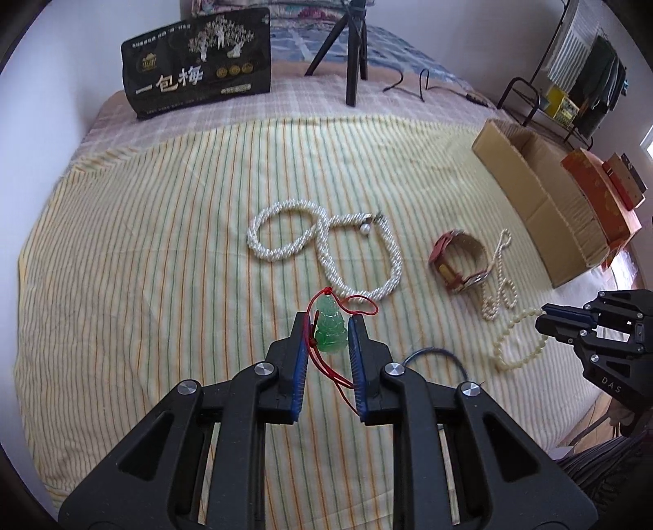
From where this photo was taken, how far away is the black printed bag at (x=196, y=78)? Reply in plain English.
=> The image puts the black printed bag at (x=196, y=78) at a depth of 26 cm.
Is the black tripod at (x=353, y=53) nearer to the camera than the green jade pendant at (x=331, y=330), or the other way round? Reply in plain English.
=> Of the green jade pendant at (x=331, y=330) and the black tripod at (x=353, y=53), the lower depth value goes to the green jade pendant.
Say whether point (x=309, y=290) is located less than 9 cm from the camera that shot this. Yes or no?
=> No
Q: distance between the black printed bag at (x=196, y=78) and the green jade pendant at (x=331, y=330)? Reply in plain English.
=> Going straight from the black printed bag at (x=196, y=78) to the green jade pendant at (x=331, y=330) covers 38 cm.
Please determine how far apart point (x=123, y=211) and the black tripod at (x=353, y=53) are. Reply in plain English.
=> The estimated distance from the black tripod at (x=353, y=53) to point (x=123, y=211) is 38 cm.
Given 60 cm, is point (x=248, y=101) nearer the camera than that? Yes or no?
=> Yes
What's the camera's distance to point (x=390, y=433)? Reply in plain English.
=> Point (x=390, y=433) appears at a camera distance of 14 cm.
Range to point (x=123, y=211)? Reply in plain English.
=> In camera coordinates, point (x=123, y=211) has a depth of 19 cm.
